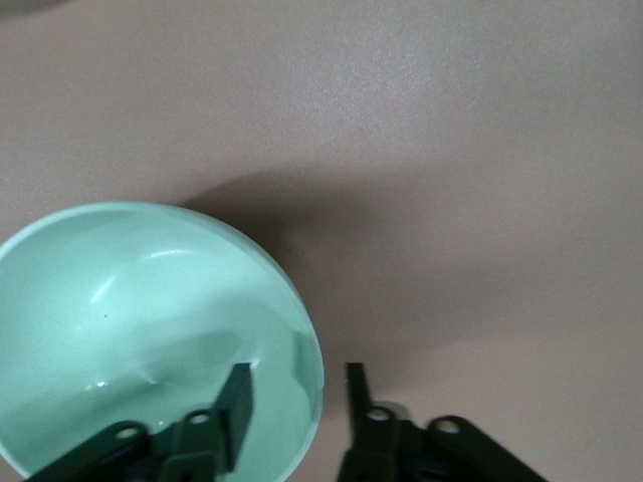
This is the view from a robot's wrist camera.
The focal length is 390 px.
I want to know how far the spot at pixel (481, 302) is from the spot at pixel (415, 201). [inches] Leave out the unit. 2.4
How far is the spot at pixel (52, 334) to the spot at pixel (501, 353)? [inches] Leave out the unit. 8.2
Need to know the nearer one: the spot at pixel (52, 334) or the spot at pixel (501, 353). spot at pixel (52, 334)
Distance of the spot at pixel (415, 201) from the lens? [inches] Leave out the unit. 6.9
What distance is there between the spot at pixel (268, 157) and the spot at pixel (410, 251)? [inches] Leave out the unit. 3.0
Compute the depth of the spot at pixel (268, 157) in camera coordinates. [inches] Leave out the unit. 6.7
